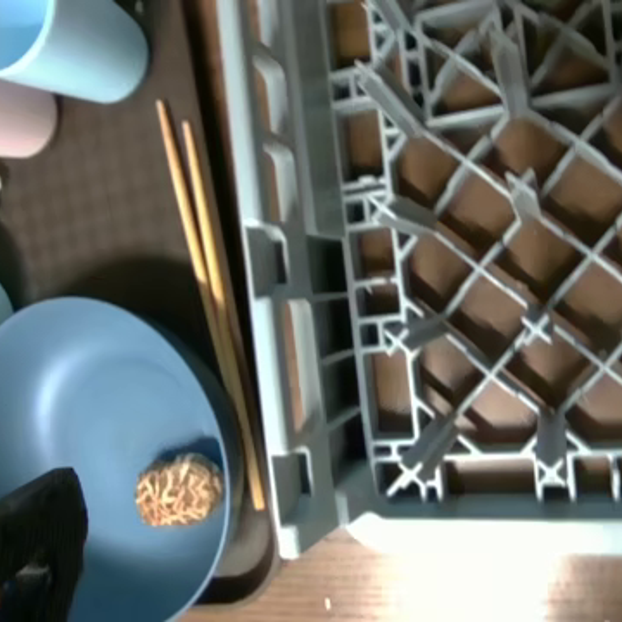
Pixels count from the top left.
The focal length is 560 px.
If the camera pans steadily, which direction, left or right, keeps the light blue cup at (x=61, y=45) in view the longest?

left

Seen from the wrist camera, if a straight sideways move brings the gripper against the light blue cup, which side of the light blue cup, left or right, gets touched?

right

